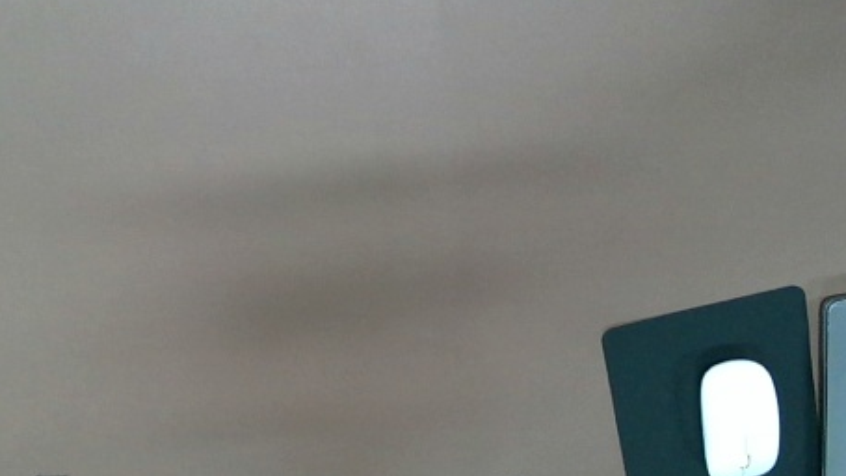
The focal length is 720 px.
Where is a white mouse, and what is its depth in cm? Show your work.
Pixel: (740, 406)
Edge pixels: (704, 422), (778, 417)
Size in the image = sqrt((778 - 704)^2 + (422 - 417)^2) = 74 px
Physical size: about 5.8 cm
Depth = focal length * physical size / size in the image = 720 * 5.8 / 74 = 56.4 cm
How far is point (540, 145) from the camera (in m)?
0.544
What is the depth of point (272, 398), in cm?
60.9
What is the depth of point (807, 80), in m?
0.524
